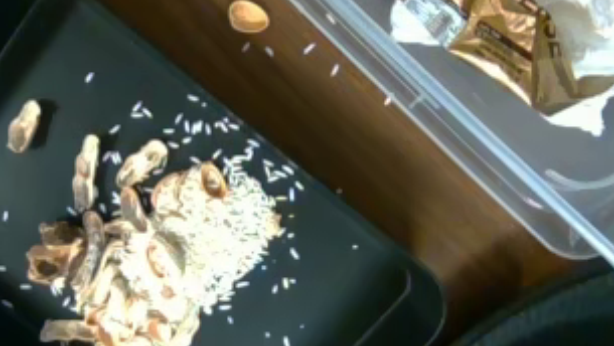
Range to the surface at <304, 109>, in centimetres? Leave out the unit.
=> 34.3
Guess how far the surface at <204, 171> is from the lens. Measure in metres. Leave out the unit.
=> 0.342
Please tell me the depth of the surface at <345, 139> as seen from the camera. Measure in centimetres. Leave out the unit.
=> 34.6
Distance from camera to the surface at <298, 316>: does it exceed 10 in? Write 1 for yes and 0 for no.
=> 1
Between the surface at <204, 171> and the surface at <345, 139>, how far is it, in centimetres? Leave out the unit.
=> 7.5
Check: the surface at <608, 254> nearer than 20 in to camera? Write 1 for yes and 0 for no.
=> 1
